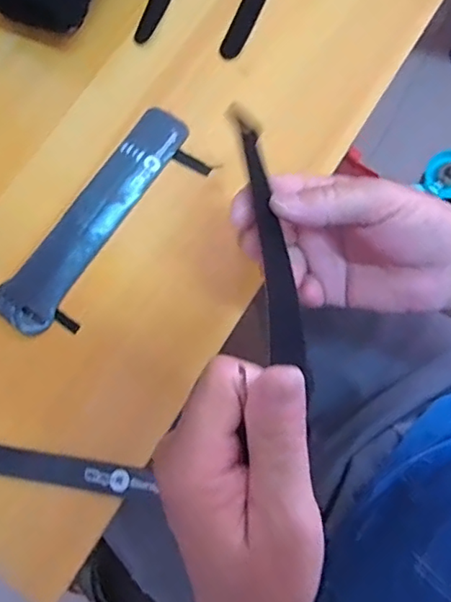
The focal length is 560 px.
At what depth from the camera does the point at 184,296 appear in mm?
434

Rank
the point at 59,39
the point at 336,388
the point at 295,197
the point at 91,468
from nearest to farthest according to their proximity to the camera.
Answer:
the point at 295,197
the point at 91,468
the point at 59,39
the point at 336,388

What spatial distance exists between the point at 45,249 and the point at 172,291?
10.6 centimetres

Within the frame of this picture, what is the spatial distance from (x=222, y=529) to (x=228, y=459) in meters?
0.025

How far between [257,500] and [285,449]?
23mm

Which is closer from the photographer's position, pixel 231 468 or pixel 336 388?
pixel 231 468

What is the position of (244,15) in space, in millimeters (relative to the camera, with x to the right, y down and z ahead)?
(17, -252, 466)

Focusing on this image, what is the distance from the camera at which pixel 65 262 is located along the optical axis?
0.435 m

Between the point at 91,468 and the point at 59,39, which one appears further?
the point at 59,39

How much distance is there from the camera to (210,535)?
236 millimetres

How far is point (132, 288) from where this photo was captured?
43.4 cm

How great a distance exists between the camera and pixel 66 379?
425 mm

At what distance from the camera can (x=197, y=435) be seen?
242mm

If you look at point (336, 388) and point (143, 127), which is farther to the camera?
point (336, 388)

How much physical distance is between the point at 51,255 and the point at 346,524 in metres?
0.305

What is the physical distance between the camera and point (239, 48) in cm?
46.0

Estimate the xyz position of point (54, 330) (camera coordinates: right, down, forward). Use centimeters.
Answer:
(-12.8, 2.0, 42.8)

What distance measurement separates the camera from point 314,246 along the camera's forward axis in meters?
0.345

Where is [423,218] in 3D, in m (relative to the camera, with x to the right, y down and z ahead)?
(0.105, -0.044, 0.296)

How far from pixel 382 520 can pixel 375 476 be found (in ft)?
0.186

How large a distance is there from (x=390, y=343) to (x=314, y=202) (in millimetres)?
250

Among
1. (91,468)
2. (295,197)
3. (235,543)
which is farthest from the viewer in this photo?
(91,468)

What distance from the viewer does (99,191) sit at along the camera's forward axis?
44.4cm
